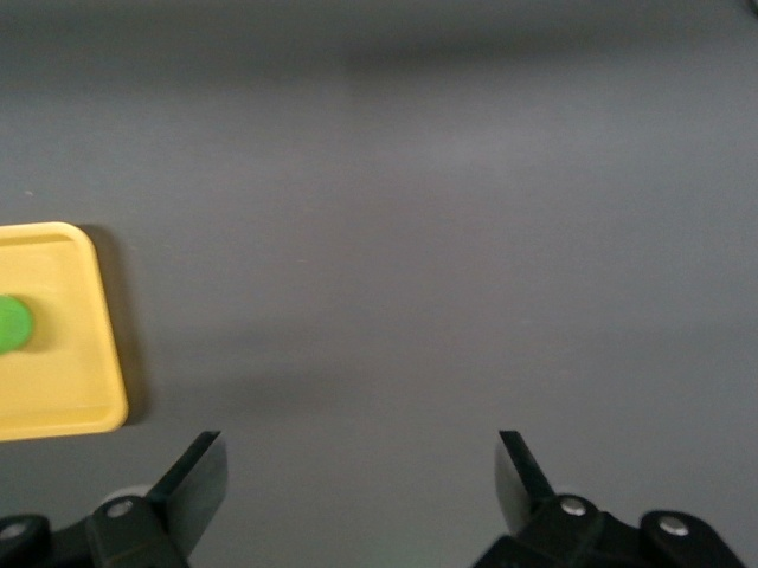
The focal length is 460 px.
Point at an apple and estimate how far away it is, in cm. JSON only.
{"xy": [12, 323], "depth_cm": 53.1}
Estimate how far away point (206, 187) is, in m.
0.54
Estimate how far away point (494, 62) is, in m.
0.52
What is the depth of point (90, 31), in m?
0.50
